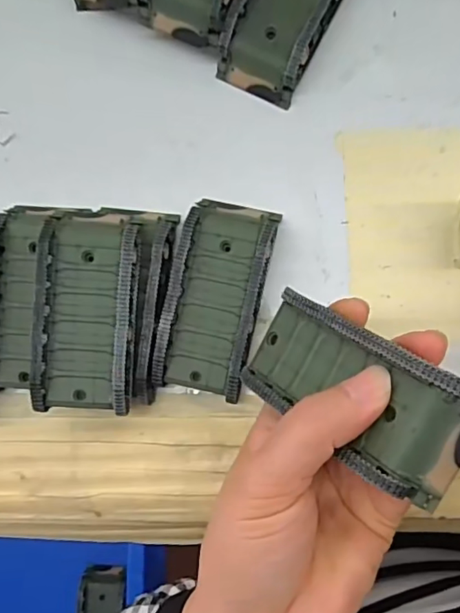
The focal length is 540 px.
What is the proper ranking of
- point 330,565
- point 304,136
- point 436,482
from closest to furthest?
point 436,482
point 330,565
point 304,136

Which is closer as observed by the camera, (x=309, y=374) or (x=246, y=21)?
(x=309, y=374)

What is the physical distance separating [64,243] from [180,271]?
5.5 centimetres

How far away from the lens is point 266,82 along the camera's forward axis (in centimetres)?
29.2

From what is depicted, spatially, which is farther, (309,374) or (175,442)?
(175,442)

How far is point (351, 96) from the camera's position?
0.288 m

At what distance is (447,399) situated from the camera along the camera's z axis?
160mm

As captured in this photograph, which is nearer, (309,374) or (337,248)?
(309,374)

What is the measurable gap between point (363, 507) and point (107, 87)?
0.256m

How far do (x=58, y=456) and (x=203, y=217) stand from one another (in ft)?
0.463

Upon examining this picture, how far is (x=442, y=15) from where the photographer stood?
0.288 m

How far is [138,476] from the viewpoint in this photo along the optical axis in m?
0.268

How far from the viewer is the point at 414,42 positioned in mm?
289

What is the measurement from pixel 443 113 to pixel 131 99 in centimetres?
16.5

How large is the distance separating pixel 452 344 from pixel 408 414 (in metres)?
0.107

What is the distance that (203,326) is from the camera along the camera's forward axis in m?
0.270

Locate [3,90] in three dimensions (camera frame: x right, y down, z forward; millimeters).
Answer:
(-120, -114, 330)

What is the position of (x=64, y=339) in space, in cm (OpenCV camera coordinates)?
(-7.7, 1.8, 26.7)

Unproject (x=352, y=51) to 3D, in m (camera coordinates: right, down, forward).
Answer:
(0.066, -0.130, 0.293)

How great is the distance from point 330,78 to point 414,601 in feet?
0.983

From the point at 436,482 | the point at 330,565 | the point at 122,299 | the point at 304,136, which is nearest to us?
the point at 436,482

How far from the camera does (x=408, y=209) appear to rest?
0.273 m

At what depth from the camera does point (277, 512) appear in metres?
0.168
